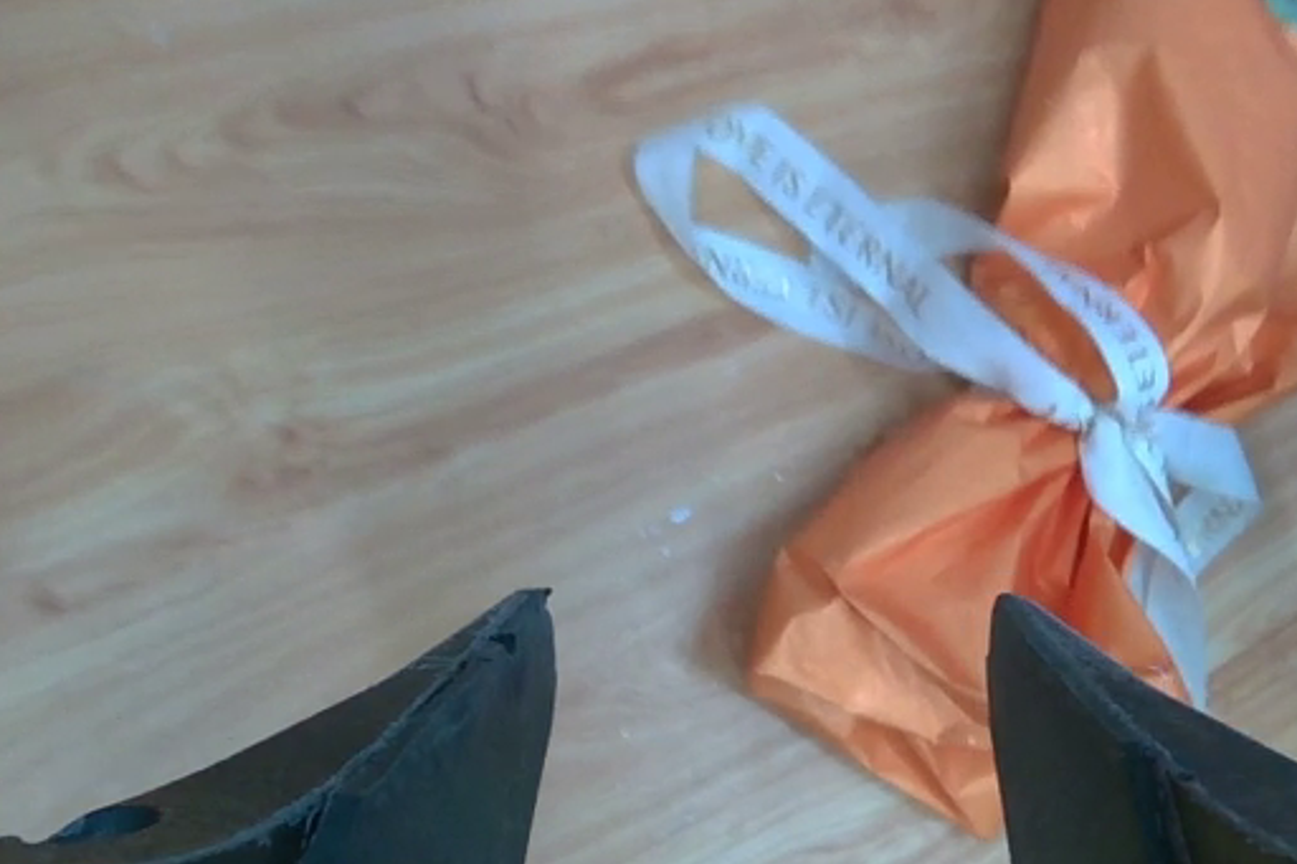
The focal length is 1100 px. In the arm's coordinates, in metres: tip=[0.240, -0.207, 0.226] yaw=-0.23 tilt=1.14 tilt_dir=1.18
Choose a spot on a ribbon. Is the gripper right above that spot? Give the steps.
Ribbon: at (872, 297)
Where the gripper would land: (536, 673)
Gap right in the picture ≈ 0.105 m
Gap up in the picture ≈ 0.132 m
Picture right, in the arm's axes = (cos(yaw), sin(yaw)) = (cos(-0.23), sin(-0.23)) = (0.974, -0.228)
Picture up, in the arm's axes = (-sin(yaw), cos(yaw)) = (0.228, 0.974)
Move = gap right · picture right + gap up · picture up = 0.105 · (0.974, -0.228) + 0.132 · (0.228, 0.974) = (0.132, 0.105) m
Target = tip + move = (0.240, -0.207) + (0.132, 0.105) = (0.372, -0.102) m
Length of the move = √(0.132² + 0.105²) = 0.169 m
Lined up (within 0.02 m)? 0.169 ≥ 0.02, so no
